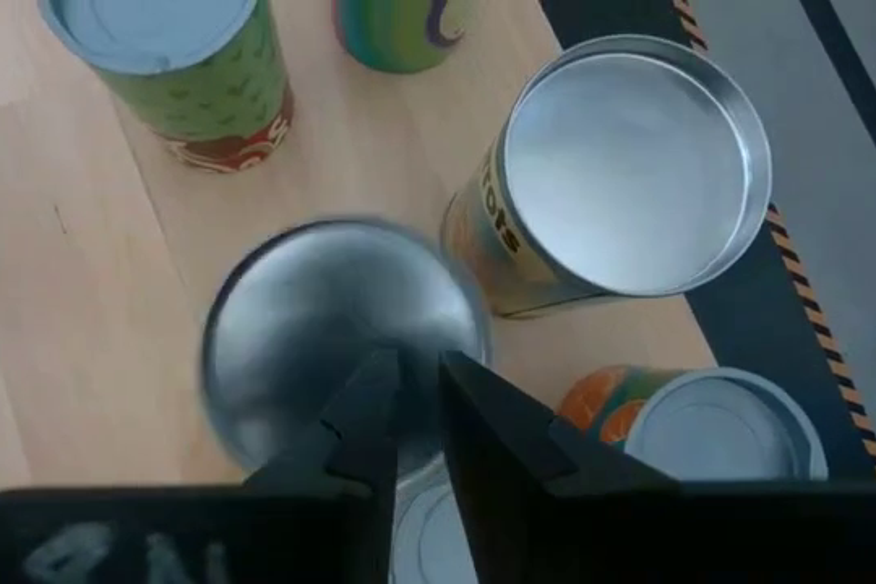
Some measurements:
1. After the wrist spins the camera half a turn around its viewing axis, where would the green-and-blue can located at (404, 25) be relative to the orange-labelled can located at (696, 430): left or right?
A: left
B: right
B
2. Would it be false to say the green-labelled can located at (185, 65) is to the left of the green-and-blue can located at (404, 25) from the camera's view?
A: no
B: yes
A
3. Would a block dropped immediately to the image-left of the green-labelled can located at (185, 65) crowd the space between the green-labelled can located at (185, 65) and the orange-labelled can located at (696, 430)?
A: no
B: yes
A
